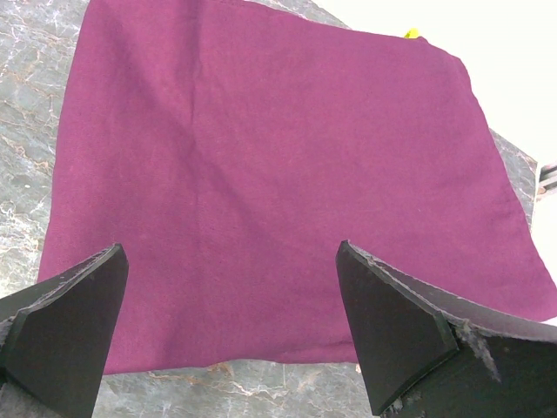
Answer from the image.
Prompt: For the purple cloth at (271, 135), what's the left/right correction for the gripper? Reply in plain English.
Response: From here, 0.032 m to the right.

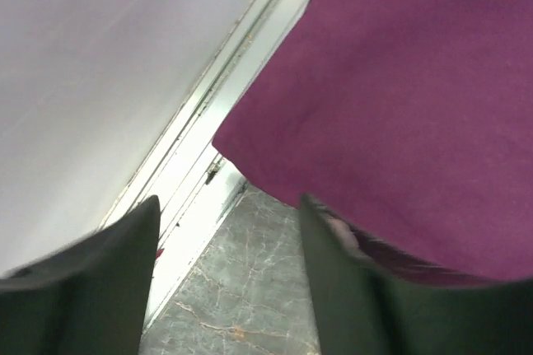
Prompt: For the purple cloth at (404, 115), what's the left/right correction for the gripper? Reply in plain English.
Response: From here, 0.116 m to the right.

